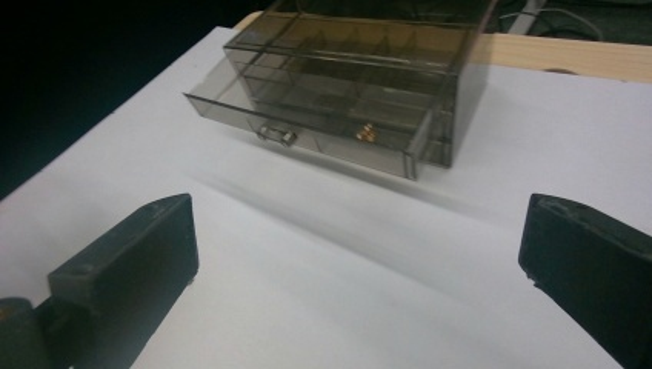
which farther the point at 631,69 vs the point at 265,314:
the point at 631,69
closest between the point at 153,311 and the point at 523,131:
the point at 153,311
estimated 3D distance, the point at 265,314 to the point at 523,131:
29 centimetres
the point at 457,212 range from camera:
28 centimetres
